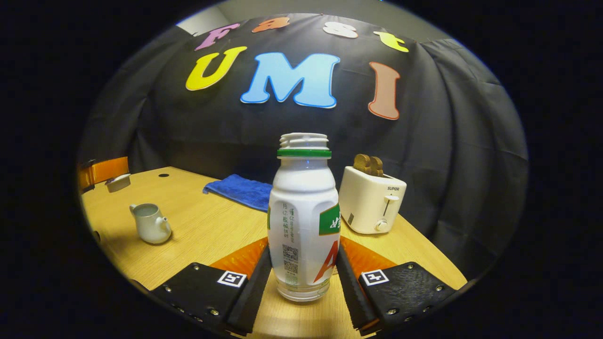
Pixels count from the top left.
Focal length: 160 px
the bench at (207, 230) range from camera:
24.6 cm.
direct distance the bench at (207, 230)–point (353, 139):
52.8 cm.
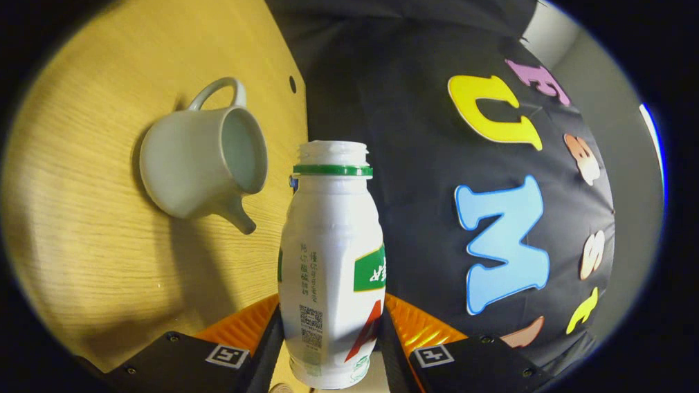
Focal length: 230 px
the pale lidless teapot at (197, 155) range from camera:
11.0 cm.
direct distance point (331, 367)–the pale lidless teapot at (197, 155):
16.4 cm.
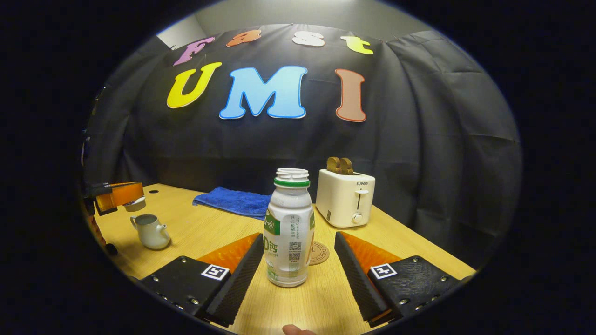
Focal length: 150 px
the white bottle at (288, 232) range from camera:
13.7 cm.
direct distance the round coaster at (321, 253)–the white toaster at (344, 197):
16.4 cm.
